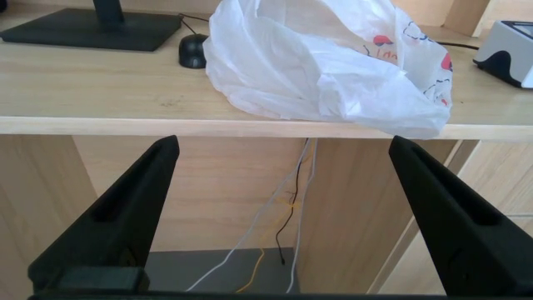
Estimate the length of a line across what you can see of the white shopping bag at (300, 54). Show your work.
Real span ≈ 29.7 cm
Edge pixels: (205, 41), (452, 77)
Span in the image = √((452 - 205)² + (77 - 41)²) = 250 px
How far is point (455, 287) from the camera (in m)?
0.084
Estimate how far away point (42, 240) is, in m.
0.692
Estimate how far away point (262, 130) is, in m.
0.268
